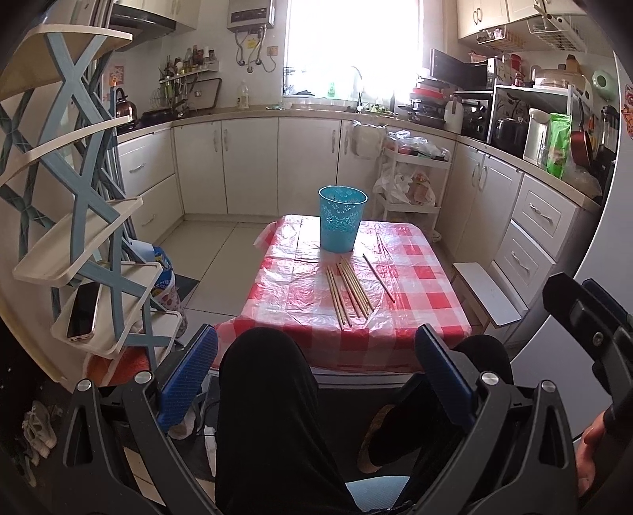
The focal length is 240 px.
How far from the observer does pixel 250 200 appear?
62.70 inches

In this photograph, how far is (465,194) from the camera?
118.8 cm

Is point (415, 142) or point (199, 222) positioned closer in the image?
point (415, 142)

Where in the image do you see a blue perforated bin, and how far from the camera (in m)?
[342, 219], 0.622 m

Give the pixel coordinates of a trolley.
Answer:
(411, 185)

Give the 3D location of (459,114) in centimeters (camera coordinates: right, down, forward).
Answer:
(97.9, -96.5, 121.8)

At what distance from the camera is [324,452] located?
0.237 m

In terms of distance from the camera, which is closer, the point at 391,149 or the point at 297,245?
the point at 297,245

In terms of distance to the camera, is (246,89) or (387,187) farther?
(246,89)

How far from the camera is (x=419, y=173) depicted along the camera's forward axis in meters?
1.318

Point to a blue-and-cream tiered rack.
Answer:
(79, 221)

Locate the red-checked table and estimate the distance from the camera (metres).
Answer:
(415, 312), 0.502 metres

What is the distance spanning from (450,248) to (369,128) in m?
0.881

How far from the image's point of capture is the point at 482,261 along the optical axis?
1033mm

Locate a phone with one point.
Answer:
(82,311)

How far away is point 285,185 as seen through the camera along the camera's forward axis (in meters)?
1.522

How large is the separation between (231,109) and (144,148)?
0.826 metres

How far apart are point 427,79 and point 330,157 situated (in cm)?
98.9

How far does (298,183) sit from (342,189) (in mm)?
872

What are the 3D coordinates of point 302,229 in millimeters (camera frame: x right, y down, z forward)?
(-40, -89, 784)

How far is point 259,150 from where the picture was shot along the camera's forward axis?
1.389 m

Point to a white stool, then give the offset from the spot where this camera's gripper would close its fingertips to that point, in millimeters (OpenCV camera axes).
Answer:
(488, 295), offset (703, 119, 663)

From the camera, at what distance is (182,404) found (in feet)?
0.232
